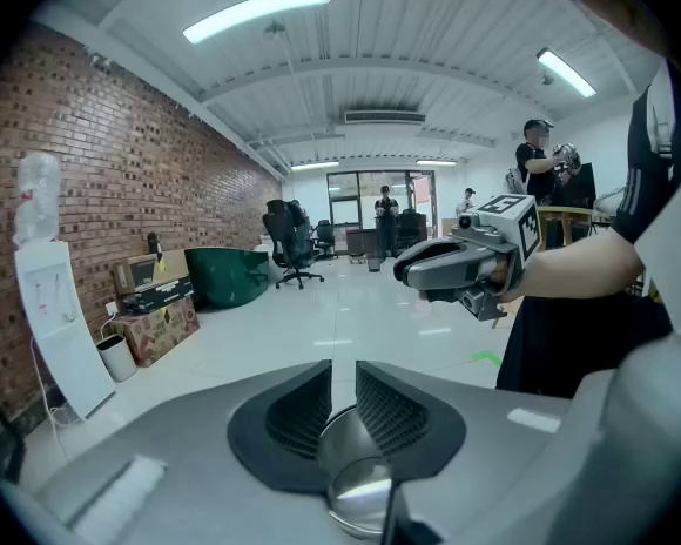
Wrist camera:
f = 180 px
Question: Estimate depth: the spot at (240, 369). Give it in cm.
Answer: 80.8 centimetres

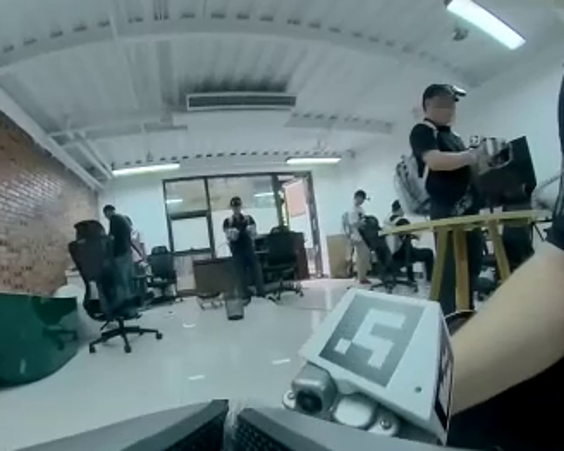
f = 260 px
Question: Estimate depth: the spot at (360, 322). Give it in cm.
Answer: 16.1 centimetres

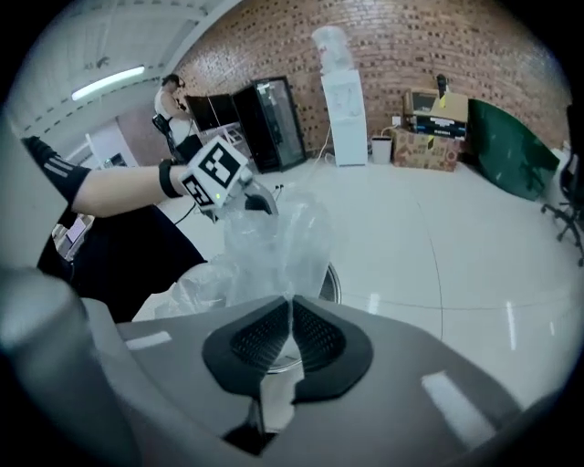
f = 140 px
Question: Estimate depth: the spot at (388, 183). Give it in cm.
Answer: 85.4 centimetres

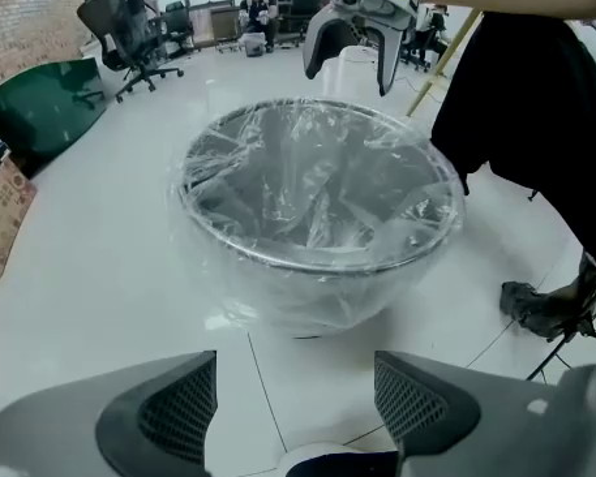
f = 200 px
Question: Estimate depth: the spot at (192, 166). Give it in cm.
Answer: 15.7 centimetres

